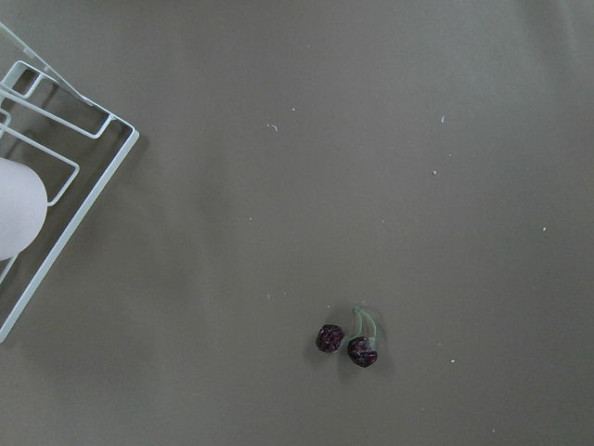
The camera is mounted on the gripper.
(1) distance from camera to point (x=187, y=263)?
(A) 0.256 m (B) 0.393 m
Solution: B
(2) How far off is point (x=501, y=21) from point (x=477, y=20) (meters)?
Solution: 0.025 m.
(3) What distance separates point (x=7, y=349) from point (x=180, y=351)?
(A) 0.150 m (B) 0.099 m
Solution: A
